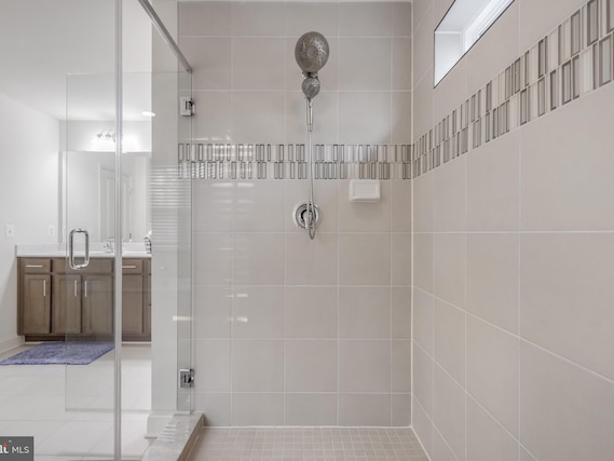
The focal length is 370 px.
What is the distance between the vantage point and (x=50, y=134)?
1203mm

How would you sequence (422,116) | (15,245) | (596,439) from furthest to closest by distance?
1. (422,116)
2. (15,245)
3. (596,439)

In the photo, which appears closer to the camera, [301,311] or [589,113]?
[589,113]

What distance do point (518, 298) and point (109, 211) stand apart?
1.46 m

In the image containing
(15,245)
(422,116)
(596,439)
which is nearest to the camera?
(596,439)

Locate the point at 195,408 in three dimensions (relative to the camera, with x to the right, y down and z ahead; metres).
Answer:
(-0.62, 1.00, 2.05)

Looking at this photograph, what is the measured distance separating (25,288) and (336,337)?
1481mm

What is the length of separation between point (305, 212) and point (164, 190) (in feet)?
2.48

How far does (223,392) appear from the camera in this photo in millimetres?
2053

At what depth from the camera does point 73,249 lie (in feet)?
4.44

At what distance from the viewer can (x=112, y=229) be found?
1.43 m

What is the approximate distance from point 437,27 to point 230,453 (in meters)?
2.29

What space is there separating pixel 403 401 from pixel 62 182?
1968 millimetres

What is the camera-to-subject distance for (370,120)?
209 centimetres

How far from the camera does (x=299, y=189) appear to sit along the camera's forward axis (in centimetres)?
208

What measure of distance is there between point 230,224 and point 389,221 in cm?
90

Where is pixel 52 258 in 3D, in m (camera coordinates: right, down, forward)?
(-0.82, 0.09, 1.17)

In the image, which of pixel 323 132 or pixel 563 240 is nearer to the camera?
pixel 563 240

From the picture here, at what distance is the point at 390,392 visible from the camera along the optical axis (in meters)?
2.08

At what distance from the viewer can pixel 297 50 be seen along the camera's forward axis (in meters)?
1.81

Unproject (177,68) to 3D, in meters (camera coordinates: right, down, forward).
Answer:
(-0.69, -0.87, 1.96)

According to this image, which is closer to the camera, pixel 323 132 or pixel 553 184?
pixel 553 184

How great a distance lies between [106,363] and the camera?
1427mm
